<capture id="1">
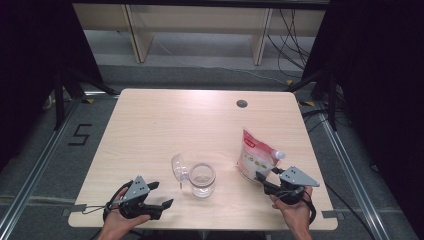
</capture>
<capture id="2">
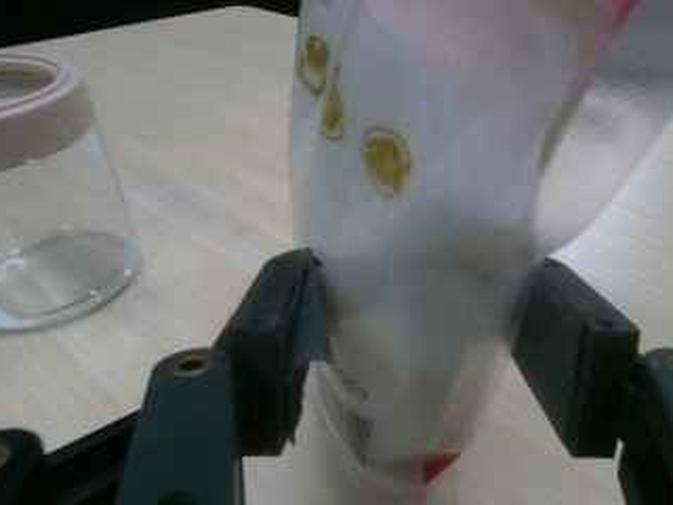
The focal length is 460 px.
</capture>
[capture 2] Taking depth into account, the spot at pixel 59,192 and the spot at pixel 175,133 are 17.6 centimetres apart.
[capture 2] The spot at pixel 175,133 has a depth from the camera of 34.6 centimetres.
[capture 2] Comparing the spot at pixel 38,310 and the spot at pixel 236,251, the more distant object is the spot at pixel 236,251.
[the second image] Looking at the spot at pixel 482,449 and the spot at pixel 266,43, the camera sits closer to the spot at pixel 482,449.
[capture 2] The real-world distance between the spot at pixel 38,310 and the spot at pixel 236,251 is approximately 8.8 centimetres.
